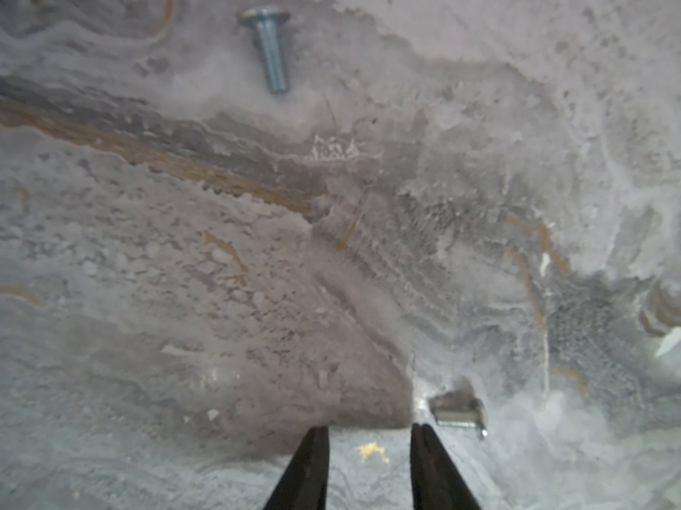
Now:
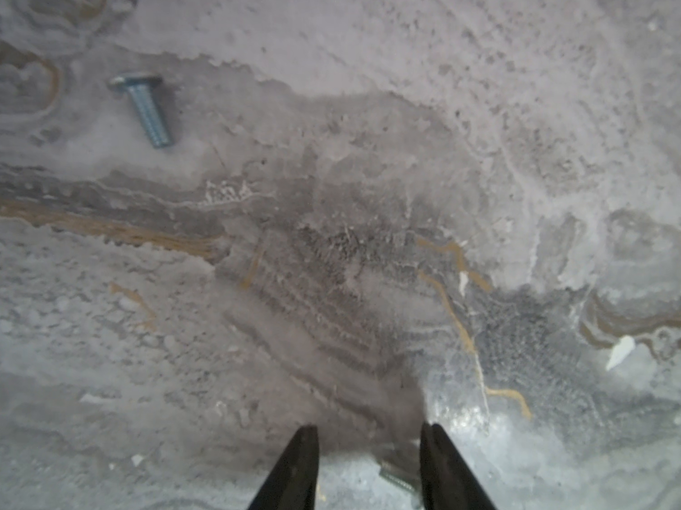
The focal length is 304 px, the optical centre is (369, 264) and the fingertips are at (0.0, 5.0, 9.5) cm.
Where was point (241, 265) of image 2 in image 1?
[338, 226]
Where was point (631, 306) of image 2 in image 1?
out of view
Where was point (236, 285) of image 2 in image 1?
[331, 246]
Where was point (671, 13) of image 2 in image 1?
out of view
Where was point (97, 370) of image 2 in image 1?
[182, 321]
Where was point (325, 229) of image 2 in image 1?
[425, 197]
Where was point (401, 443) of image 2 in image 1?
[464, 412]
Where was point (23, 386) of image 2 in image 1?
[103, 332]
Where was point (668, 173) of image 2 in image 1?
out of view
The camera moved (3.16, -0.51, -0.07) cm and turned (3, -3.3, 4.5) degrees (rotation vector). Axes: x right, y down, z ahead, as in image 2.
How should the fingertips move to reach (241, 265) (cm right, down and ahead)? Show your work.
Match in image 1: (338, 226)
Lens distortion: small
Corrected for the turn = (338, 226) rotated by (-3, 3.3, -4.5) degrees = (353, 244)
Parallax in x = 353 - 241 = 112 px
Pixels from centre = 353 - 369 = -16 px
Depth = (focal length * move right - pixels from centre * move ahead) / parallax = (304 * 3.16 - (-16) * (-0.07)) / 112 = (960.64 - 1.12) / 112 = 959.52 / 112 = 8.6 cm
Right of the camera = (x - centre x) * depth / focal length = (241 - 369) * 8.6 / 304 = -3.6 cm
Down from the camera = (y - centre y) * depth / focal length = (265 - 264) * 8.6 / 304 = 0.0 cm
Offset = (right, down, depth) - fingertips = (-3.6, 0.0, 8.6) - (0.0, 5.0, 9.5) = (-3.6, -5.0, -0.9) cm
Is that point where the fingertips would close? no
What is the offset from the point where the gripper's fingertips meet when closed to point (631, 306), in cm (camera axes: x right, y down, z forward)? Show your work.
Match in image 1: out of view, so can't triangulate
Depth ≈ 10.0 cm
Right of the camera = (x - centre x) * depth / focal length = (631 - 369) * 10.0 / 304 = 8.6 cm
Down from the camera = (y - centre y) * depth / focal length = (306 - 264) * 10.0 / 304 = 1.4 cm
Offset = (right, down, depth) - fingertips = (8.6, 1.4, 10.0) - (0.0, 5.0, 9.5) = (8.6, -3.6, 0.5) cm
Is that point where the fingertips would close? no
